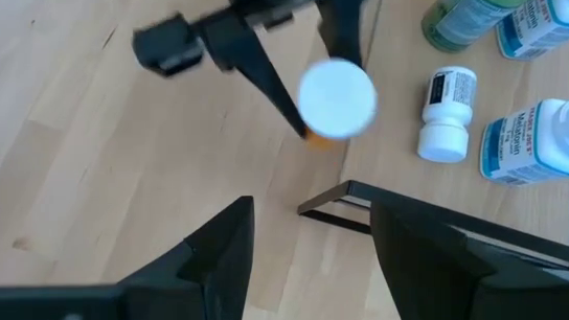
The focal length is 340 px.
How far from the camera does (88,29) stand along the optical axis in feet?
1.32

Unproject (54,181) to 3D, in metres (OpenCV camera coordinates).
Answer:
(-0.247, 0.023, 0.357)

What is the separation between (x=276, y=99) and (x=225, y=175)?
0.20 m

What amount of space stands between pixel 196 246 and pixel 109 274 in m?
0.33

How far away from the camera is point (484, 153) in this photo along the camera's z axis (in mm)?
271

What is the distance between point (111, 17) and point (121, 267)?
298 millimetres

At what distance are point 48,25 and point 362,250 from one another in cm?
45.7

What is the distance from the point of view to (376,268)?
38.7cm

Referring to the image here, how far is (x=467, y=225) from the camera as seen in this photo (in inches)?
8.93

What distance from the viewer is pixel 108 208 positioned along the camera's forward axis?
35.9 cm

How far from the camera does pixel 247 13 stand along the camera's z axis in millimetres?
192

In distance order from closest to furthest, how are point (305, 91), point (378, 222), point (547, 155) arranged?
point (378, 222), point (305, 91), point (547, 155)

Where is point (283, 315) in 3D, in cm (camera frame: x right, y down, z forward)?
(-0.1, 16.5, 36.0)

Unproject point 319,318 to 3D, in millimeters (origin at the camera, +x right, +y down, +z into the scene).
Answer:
(38, 170, 364)

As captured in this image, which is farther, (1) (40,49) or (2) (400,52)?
(1) (40,49)

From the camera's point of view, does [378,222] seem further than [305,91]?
No

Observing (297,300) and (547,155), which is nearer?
(547,155)

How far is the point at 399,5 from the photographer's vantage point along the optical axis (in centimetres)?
29.9

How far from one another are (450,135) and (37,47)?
17.70 inches

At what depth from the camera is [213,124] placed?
398 millimetres

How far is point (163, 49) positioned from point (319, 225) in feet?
0.87

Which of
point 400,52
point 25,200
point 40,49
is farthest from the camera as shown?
point 40,49

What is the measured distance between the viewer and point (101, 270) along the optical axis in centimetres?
34.4
